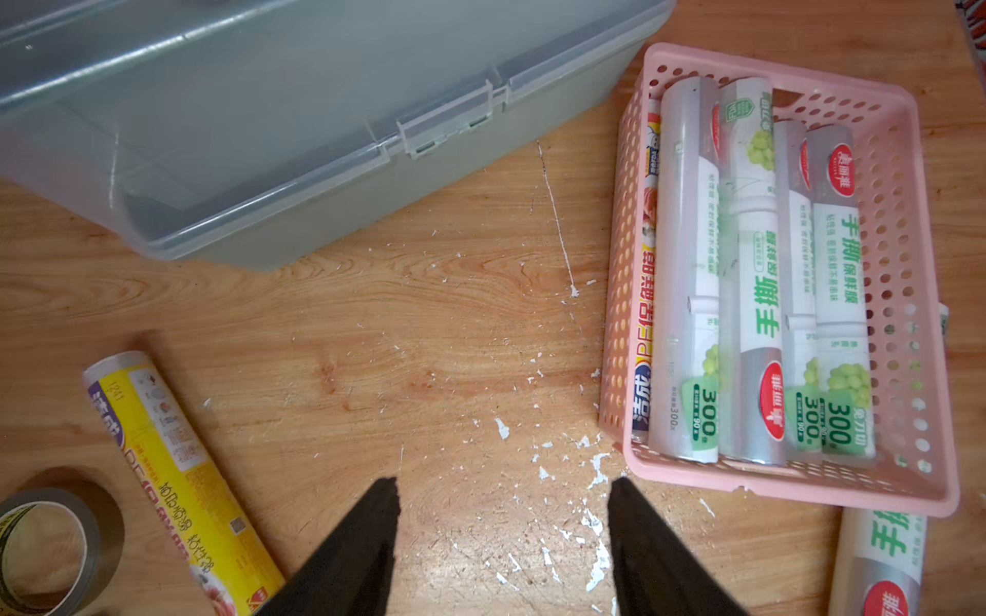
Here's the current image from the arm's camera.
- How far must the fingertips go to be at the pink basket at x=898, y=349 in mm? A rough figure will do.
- approx 399mm
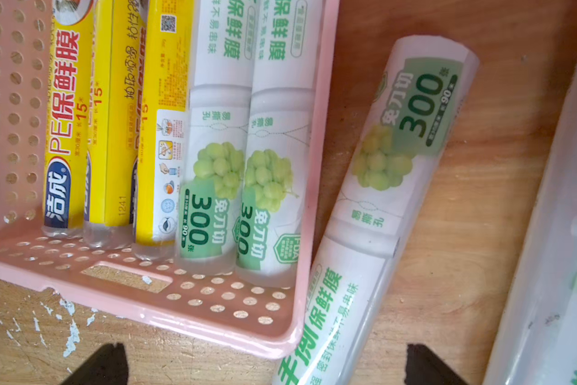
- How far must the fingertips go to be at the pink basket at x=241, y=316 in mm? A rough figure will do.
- approx 90mm
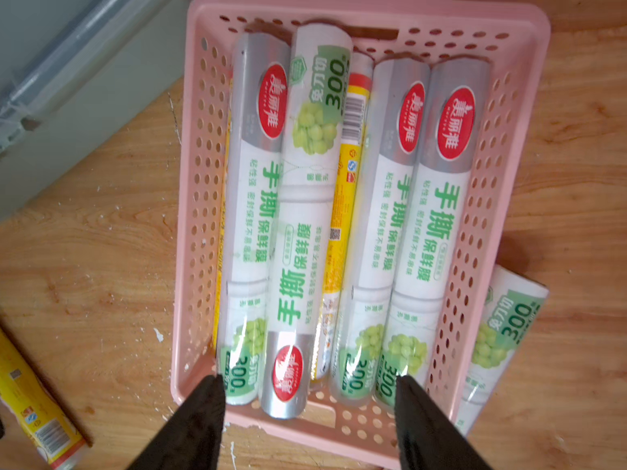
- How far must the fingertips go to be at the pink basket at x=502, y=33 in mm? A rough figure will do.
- approx 238mm
